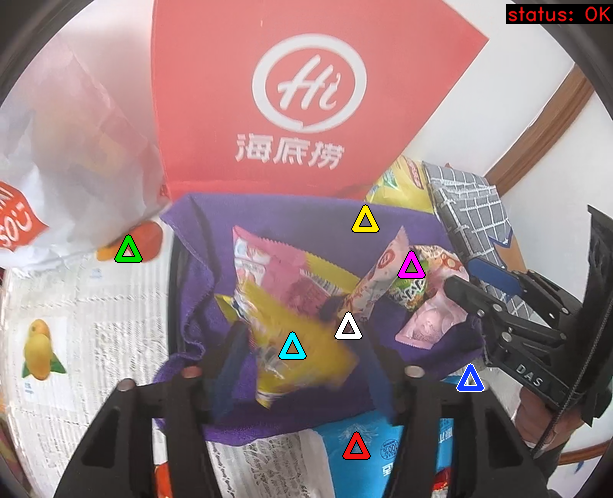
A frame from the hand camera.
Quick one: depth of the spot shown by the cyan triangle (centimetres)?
13.6cm
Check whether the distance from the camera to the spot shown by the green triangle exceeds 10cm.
Yes
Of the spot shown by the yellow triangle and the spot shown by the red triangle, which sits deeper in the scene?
The spot shown by the yellow triangle
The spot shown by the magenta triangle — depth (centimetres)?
21.3cm
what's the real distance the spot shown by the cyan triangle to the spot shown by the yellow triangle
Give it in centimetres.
18.7cm
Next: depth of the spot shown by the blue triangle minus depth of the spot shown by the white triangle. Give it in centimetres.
7.3cm
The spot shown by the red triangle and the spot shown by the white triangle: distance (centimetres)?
8.6cm
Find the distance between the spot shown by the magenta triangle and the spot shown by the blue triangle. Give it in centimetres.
19.7cm
